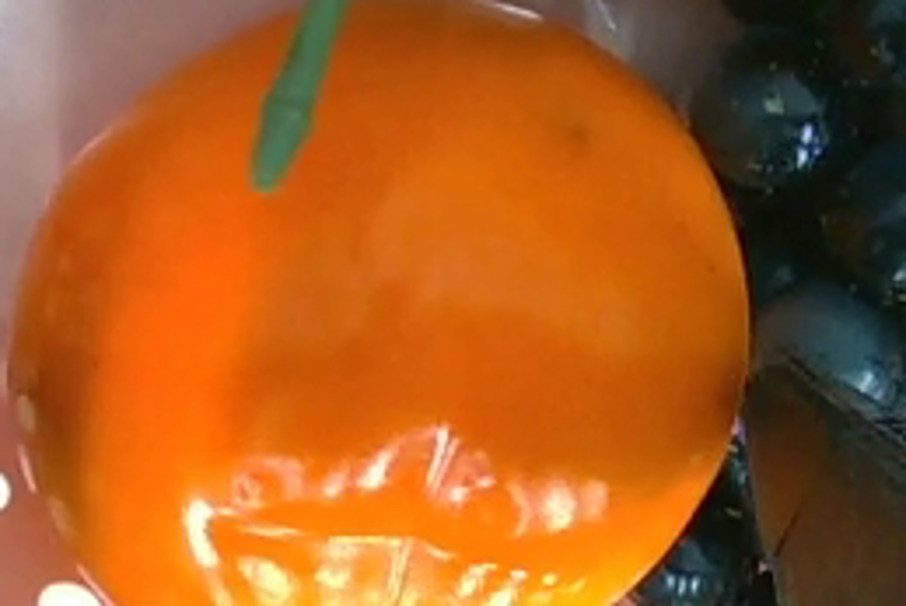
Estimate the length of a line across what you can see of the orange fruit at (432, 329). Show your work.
Physical size ~ 7.9 cm
Edges: (23, 428), (737, 257)
Size in the image = sqrt((737 - 23)**2 + (428 - 257)**2) = 734 px
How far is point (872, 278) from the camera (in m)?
0.153
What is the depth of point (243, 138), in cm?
13.7
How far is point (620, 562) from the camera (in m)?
0.142
